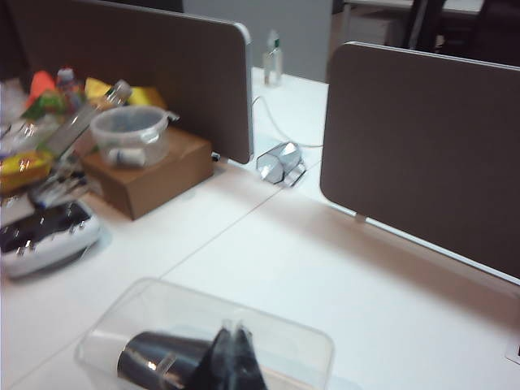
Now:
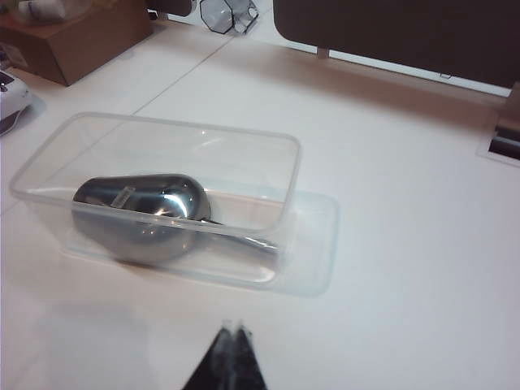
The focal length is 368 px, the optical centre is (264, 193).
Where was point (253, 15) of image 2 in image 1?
[301, 170]
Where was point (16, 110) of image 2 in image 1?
[86, 245]
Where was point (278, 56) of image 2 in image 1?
[320, 214]
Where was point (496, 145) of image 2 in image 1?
out of view
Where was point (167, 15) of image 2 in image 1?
[228, 160]
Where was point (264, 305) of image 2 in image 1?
out of view
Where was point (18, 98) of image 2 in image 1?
[90, 236]
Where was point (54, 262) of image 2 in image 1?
out of view
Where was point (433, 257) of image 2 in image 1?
out of view
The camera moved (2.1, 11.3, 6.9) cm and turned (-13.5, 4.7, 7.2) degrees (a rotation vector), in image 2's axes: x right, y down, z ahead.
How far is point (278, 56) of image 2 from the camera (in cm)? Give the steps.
Match in image 1: (320, 214)
Lens distortion: small
Without the rotation = (320, 214) rotated by (13.5, -4.7, -7.2) degrees = (287, 122)
Disparity in y = 122 − 56 = 66 px
Pixels from centre = 122 − 193 = -71 px
Depth = (focal length × move down − pixels from centre × move ahead) / disparity = (368 × 11.3 − (-71) × 6.9) / 66 = (4158.4 − (-489.9)) / 66 = 4648.3 / 66 = 70.4 cm
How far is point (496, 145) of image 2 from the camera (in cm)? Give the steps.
Match in image 1: out of view, so can't triangulate
Depth ≈ 51.7 cm
